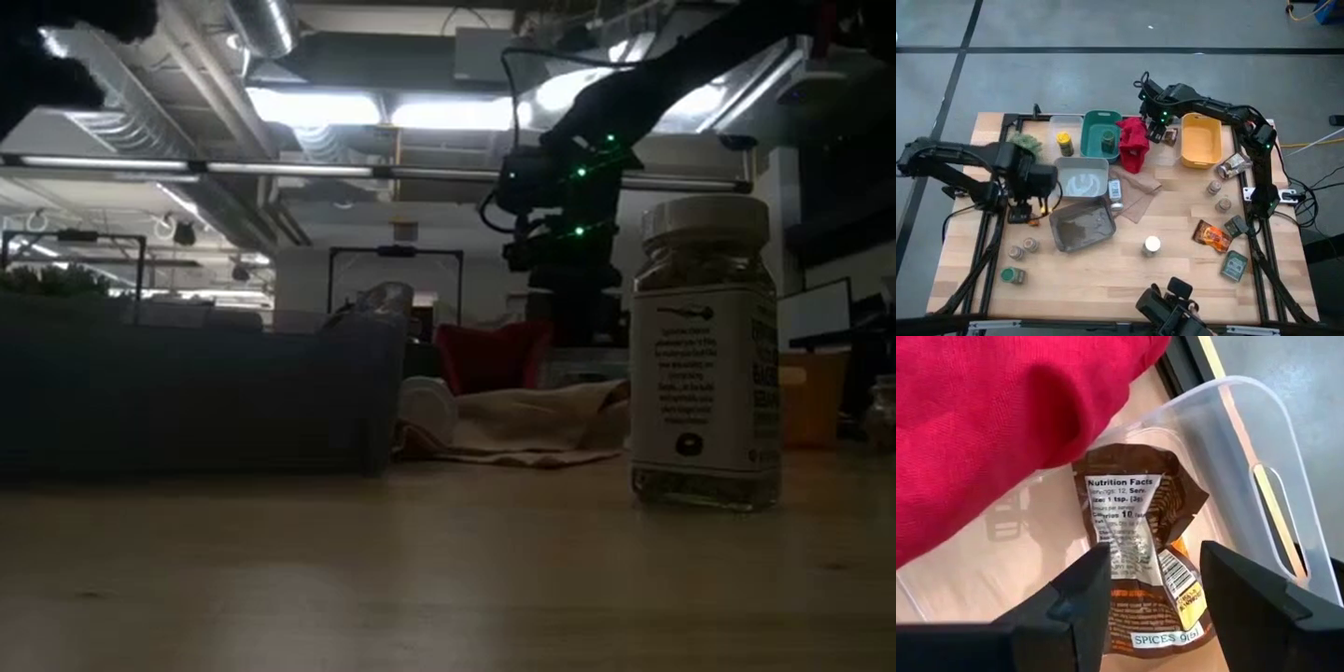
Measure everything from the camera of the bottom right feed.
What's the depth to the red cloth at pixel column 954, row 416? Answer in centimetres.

about 8.2 cm

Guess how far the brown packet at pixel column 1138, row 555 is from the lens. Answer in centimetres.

about 17.4 cm

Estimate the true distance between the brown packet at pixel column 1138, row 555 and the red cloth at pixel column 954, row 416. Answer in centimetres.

about 11.7 cm

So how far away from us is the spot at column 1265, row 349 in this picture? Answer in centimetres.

about 106.0 cm

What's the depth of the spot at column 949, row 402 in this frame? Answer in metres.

about 0.083 m

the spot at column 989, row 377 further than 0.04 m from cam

yep

